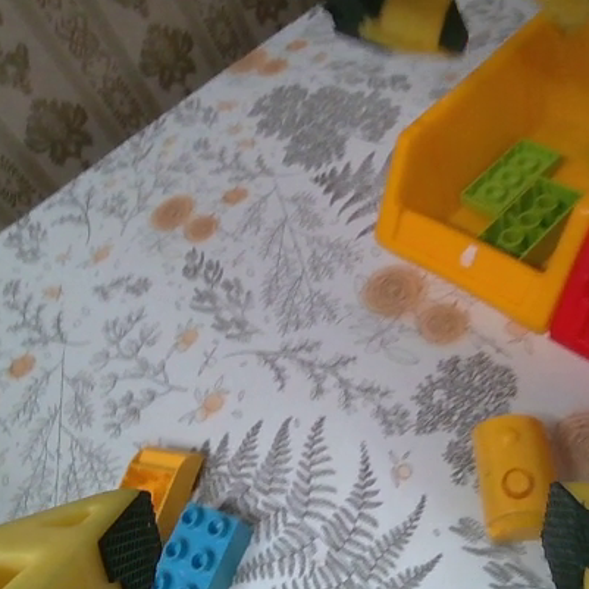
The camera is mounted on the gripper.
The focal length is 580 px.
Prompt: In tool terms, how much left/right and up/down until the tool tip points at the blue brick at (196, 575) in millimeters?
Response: left by 69 mm / down by 160 mm

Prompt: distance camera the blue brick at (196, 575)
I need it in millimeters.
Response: 266 mm

